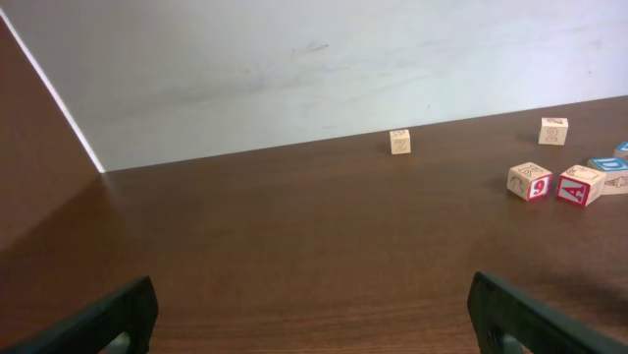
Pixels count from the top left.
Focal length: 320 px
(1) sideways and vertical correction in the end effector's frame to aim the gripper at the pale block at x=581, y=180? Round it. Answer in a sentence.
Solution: Move the gripper 11 inches to the right and 3 inches down.
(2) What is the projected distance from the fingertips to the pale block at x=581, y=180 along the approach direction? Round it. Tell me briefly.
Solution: Around 9 inches forward.
